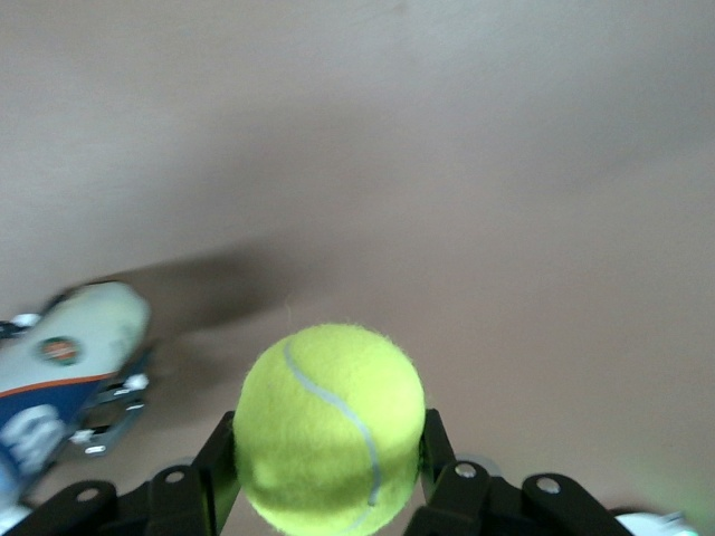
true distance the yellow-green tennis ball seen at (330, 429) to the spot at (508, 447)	48.8 cm
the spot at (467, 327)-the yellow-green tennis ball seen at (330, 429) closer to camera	The yellow-green tennis ball seen at (330, 429)
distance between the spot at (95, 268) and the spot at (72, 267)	2.2 cm
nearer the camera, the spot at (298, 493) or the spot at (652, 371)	The spot at (298, 493)
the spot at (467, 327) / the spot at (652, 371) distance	23.2 cm
